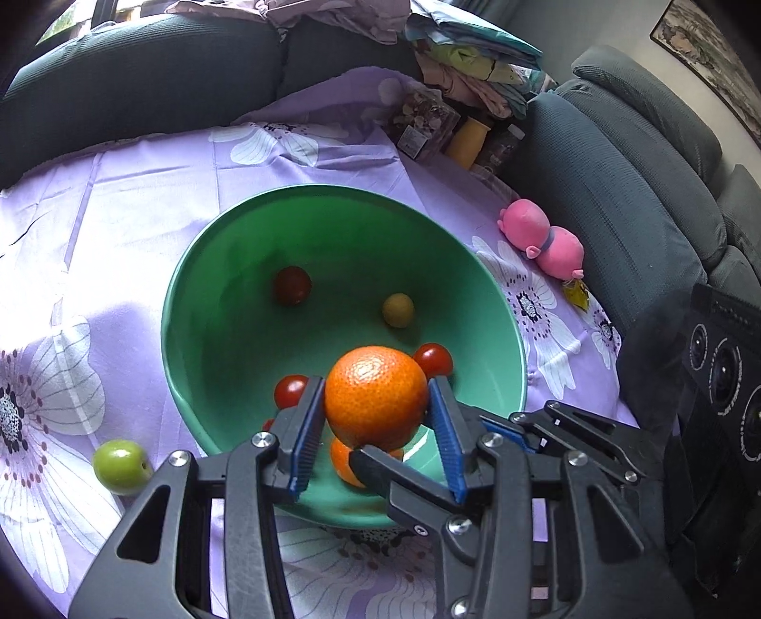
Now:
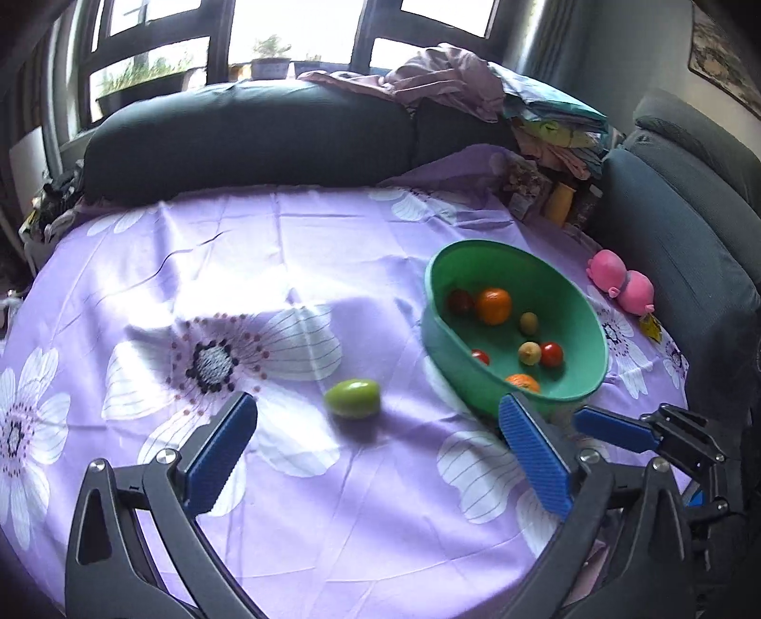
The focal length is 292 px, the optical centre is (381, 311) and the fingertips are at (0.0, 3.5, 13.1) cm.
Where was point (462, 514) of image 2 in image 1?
out of view
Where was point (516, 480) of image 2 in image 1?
[355, 587]
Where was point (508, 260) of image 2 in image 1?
[369, 213]
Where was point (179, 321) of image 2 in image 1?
out of view
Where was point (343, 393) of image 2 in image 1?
[102, 465]
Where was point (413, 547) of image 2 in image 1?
out of view
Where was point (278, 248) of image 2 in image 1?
[72, 234]
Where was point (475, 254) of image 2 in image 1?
[310, 207]
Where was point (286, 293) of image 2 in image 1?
[51, 309]
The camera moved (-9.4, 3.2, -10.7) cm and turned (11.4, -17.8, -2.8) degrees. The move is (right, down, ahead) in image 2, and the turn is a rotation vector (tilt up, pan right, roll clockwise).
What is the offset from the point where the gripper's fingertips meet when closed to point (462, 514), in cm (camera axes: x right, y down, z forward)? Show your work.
Match in image 1: out of view, so can't triangulate
Depth ≈ 16.3 cm
Right of the camera ≈ 5.7 cm
Down from the camera ≈ 14.2 cm
From the fingertips = (right, down, depth) - fingertips = (5.7, 14.2, 16.3) - (0.0, 3.5, 13.1) = (5.7, 10.7, 3.2) cm
If I closed now, would that point be between the fingertips? no
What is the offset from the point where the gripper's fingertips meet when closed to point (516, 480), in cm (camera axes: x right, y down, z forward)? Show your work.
Match in image 1: (355, 587)
Lens distortion: too large to triangulate
Depth ≈ 17.4 cm
Right of the camera ≈ 10.1 cm
Down from the camera ≈ 12.6 cm
From the fingertips = (right, down, depth) - fingertips = (10.1, 12.6, 17.4) - (0.0, 3.5, 13.1) = (10.1, 9.1, 4.3) cm
If I closed now, would that point be between the fingertips? no
